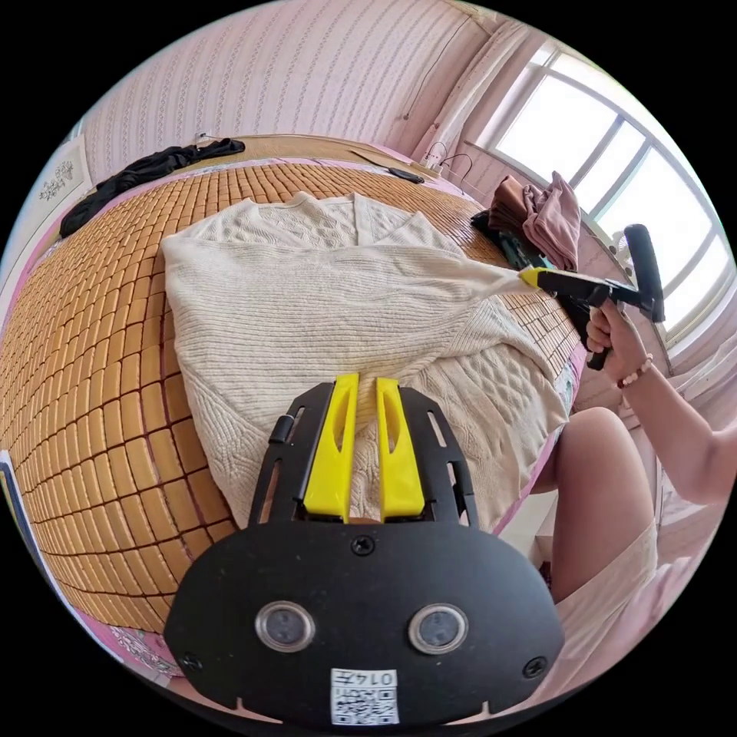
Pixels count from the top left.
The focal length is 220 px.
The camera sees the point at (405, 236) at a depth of three hundred seventy-seven millimetres.
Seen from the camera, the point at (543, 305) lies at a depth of five hundred sixteen millimetres.
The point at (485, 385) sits two hundred forty-eight millimetres from the camera.
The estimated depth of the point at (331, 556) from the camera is forty-three millimetres.
